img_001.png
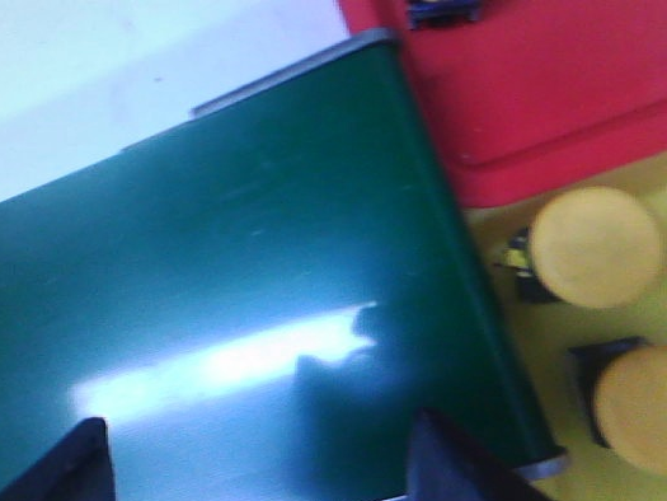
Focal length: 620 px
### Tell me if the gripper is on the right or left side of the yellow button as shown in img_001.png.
left

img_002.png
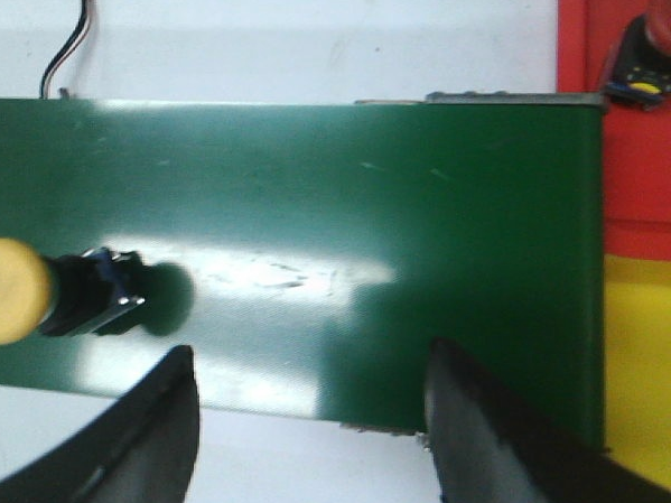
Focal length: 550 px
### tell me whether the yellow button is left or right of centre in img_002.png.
left

